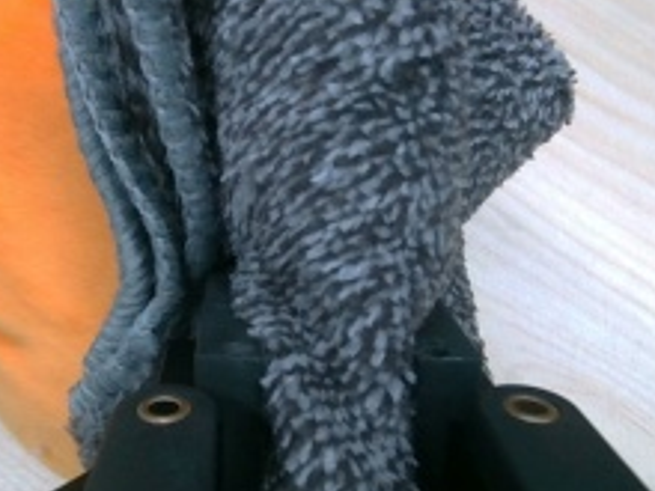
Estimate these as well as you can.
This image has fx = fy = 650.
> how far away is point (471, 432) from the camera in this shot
75 mm
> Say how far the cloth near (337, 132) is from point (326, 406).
32 mm
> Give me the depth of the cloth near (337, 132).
78 mm
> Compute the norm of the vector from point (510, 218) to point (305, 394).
164 mm
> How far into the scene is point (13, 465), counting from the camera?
179 mm
